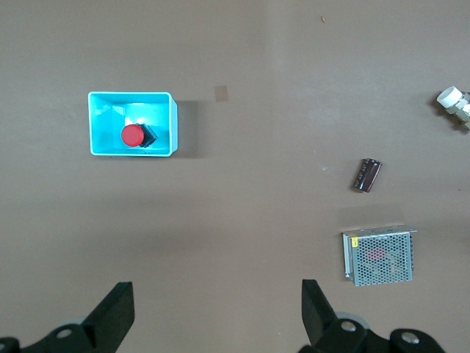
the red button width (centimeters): 3.7
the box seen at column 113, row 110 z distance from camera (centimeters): 54.9
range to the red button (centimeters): 47.9
